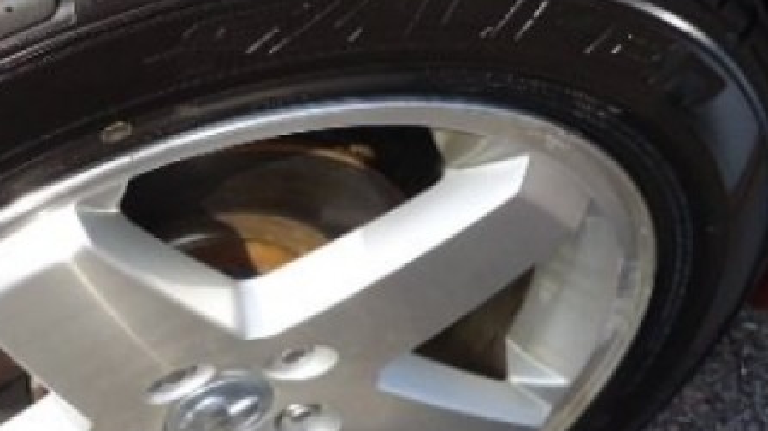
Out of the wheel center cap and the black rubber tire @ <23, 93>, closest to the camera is the black rubber tire.
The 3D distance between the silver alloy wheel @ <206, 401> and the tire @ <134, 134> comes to 0.22 metres.
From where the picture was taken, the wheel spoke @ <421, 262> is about 1.28 metres away.
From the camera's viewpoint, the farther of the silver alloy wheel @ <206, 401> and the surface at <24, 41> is the silver alloy wheel @ <206, 401>.
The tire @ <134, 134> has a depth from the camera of 1.13 metres.
